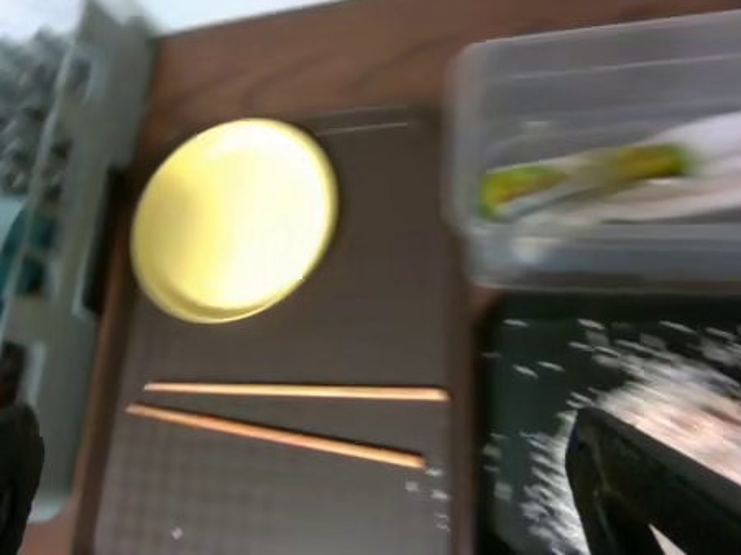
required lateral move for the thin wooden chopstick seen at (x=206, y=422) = left
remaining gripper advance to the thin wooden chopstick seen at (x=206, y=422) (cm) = 25.6
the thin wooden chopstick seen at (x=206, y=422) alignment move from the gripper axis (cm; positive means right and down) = (-7.4, 22.3)
